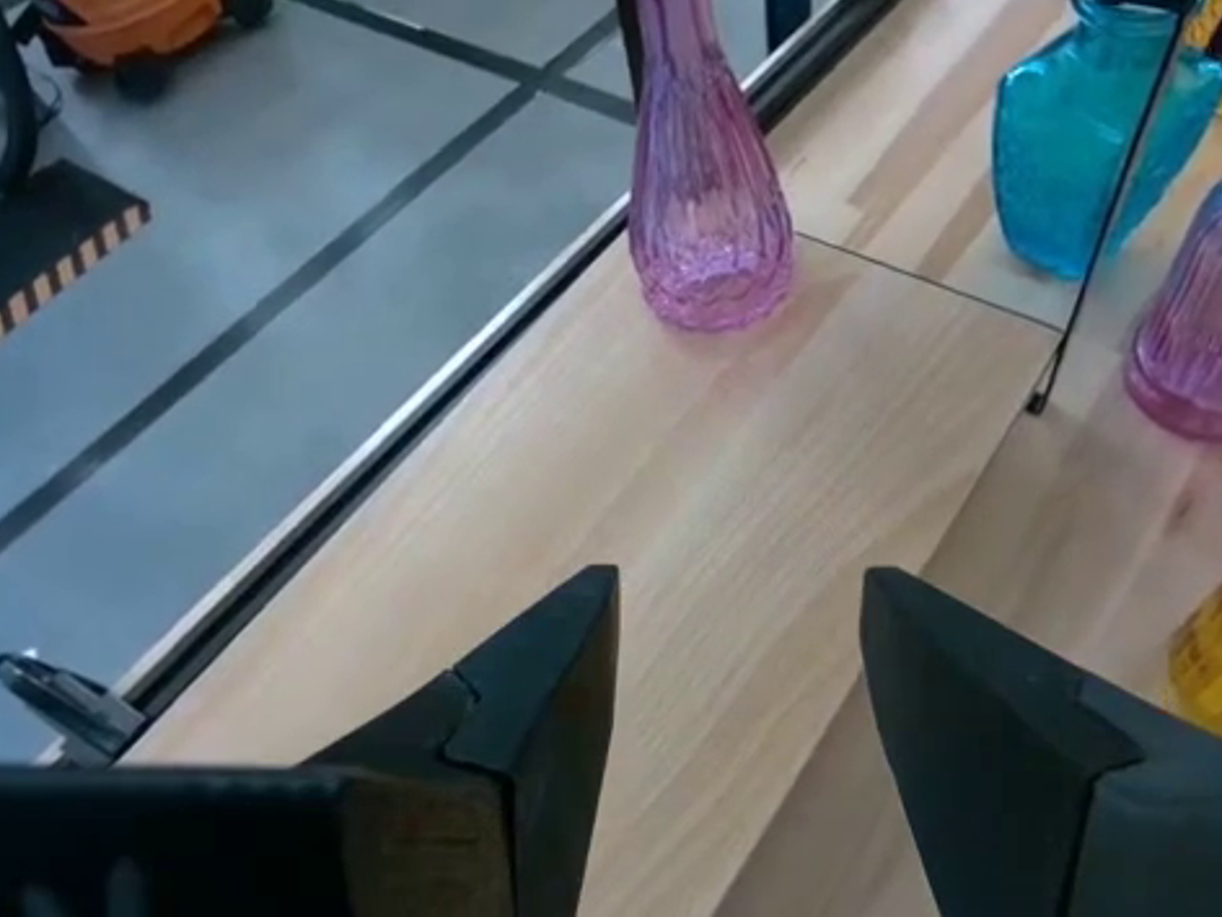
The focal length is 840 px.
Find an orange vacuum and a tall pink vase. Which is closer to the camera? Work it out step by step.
Orange vacuum: at (115, 27), depth ≈ 219.9 cm
Tall pink vase: at (708, 203), depth ≈ 31.3 cm
Compare the depths: 31.3 < 219.9
Closer to the camera: tall pink vase
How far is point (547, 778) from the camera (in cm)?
6.7
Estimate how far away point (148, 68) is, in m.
2.35
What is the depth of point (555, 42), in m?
2.17
